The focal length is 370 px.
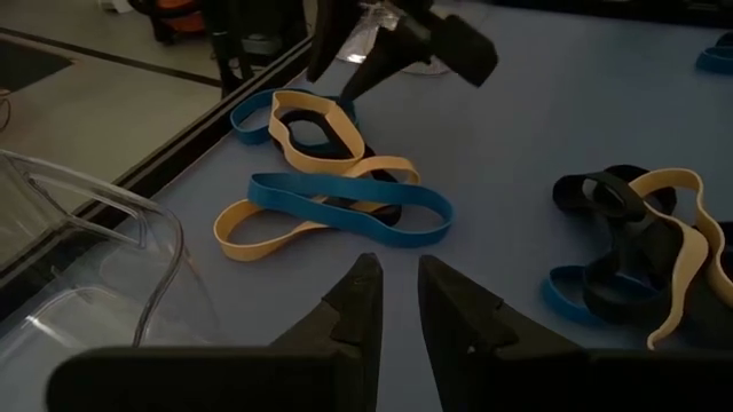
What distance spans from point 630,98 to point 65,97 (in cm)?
274.9

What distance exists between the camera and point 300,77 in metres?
0.427

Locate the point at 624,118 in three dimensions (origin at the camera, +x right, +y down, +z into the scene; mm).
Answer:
(237, -85, 341)

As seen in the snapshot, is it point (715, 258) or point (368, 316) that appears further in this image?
point (715, 258)

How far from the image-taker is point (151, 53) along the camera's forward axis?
249.6 centimetres

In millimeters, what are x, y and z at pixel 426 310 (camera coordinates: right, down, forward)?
(15, 26, 94)

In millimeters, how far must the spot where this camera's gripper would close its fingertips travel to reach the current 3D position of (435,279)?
23

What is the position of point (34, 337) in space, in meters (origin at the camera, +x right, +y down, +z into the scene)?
(-0.202, 0.077, 0.222)

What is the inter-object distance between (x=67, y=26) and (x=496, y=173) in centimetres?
384.8

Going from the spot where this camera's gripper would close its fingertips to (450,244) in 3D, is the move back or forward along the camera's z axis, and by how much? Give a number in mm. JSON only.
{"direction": "forward", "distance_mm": 145}

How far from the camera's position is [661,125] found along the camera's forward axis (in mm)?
330

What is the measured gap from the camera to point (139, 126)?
1.902 meters

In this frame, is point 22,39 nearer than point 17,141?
No

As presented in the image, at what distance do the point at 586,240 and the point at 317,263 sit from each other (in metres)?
0.183

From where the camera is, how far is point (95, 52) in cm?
255.3

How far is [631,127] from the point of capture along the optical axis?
0.331 metres

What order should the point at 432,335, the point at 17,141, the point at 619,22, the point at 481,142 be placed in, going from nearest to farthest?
the point at 432,335
the point at 481,142
the point at 619,22
the point at 17,141

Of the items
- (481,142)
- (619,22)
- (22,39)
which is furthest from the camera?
(22,39)

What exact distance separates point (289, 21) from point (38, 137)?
1.498 metres

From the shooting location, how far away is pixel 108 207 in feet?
0.911

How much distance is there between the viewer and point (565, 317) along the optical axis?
0.214 metres

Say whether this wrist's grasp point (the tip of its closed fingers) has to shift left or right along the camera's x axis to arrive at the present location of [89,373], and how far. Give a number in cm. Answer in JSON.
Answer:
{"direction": "left", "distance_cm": 3.7}

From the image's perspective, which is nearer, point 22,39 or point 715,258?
point 715,258

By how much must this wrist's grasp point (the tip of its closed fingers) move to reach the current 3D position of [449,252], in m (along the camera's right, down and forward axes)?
(0.044, 0.010, 0.141)

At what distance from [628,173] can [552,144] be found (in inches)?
2.58

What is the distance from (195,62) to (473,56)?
2.596m

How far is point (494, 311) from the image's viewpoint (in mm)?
70
